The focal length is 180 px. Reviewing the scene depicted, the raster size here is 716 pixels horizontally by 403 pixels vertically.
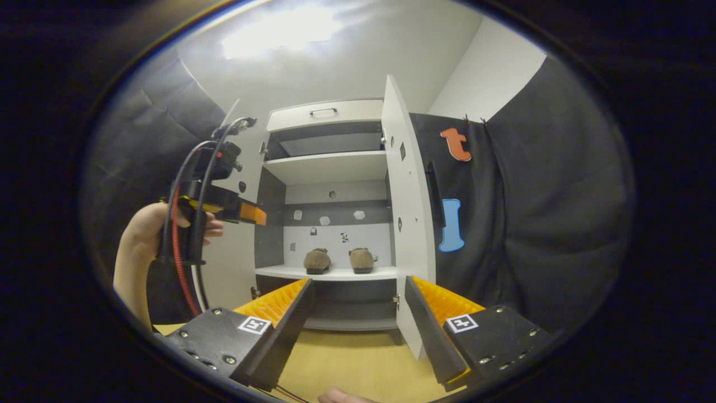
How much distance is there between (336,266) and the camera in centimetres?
74.2

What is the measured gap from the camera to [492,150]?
90.5cm

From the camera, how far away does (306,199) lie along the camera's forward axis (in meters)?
0.83

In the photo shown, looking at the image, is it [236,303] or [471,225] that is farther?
[471,225]

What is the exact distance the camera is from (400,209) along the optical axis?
1.394 feet

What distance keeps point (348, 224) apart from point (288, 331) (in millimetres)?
715

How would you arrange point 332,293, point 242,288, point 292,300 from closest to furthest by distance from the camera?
point 292,300
point 242,288
point 332,293

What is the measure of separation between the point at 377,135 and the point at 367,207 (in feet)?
1.22

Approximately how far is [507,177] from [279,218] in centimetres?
131.5

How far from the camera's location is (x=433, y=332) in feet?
0.22

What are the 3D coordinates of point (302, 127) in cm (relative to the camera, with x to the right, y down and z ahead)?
(-22.5, -35.6, 63.0)

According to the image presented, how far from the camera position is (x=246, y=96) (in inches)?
59.65

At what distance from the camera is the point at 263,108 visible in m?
1.80

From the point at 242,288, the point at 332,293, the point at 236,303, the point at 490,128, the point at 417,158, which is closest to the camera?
the point at 417,158

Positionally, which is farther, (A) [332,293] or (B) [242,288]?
(A) [332,293]

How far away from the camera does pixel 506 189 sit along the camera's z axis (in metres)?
0.82

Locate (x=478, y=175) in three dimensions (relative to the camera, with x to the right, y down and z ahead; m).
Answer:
(0.714, -0.206, 0.878)

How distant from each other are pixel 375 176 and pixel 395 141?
1.210 ft

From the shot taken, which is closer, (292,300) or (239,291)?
(292,300)

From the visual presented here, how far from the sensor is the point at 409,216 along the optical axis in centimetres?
33.9

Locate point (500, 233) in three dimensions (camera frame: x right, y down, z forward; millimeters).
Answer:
(835, 185, 799)

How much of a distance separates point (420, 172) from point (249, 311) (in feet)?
0.98

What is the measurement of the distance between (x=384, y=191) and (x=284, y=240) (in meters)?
0.54
